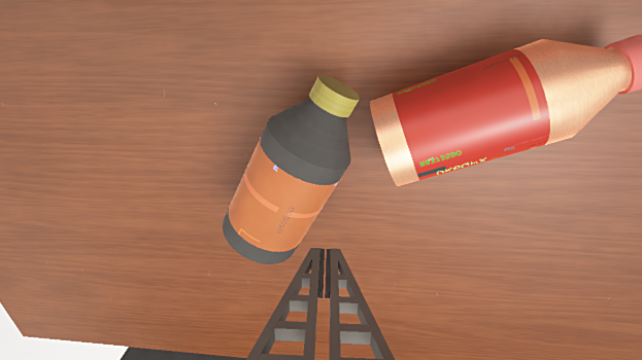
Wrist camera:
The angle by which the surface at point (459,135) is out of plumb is 83 deg.
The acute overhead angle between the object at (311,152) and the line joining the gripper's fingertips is 64 deg.
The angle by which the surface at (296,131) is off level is 44 deg.
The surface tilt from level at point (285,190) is 0 deg.
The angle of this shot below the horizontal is 60 deg.
